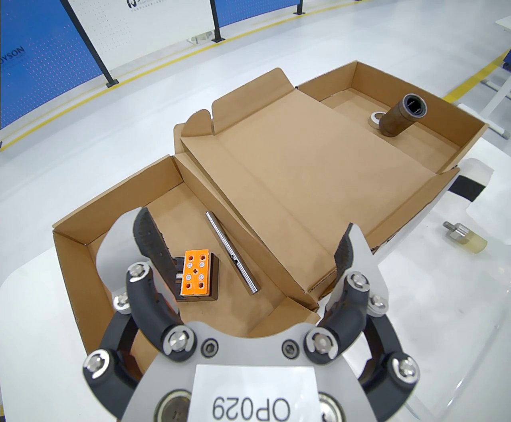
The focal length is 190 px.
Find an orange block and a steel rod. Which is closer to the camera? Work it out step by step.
Orange block: at (195, 273), depth ≈ 23.7 cm
Steel rod: at (233, 251), depth ≈ 28.7 cm
Compare the depths: 23.7 < 28.7
Closer: orange block
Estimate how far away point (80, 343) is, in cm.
25.3
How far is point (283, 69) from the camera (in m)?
1.991
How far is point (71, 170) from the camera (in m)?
1.463
